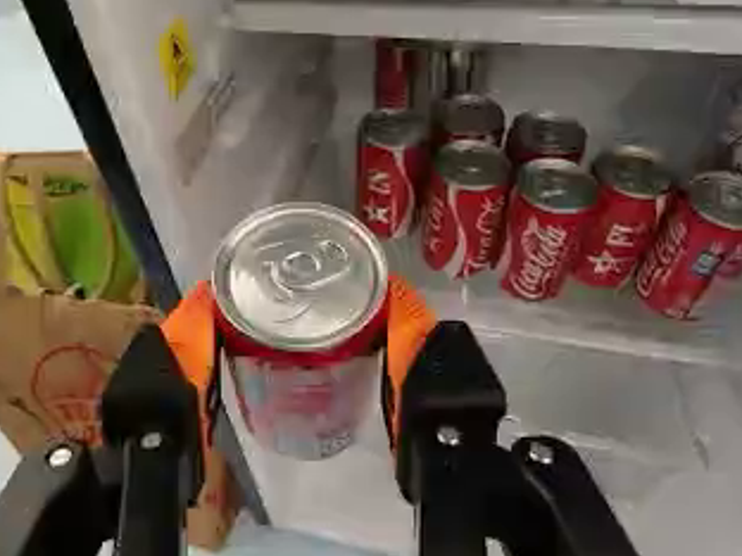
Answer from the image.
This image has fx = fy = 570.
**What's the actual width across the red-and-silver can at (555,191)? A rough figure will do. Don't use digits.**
forty-nine millimetres

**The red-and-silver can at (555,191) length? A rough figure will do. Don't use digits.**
one hundred nine millimetres

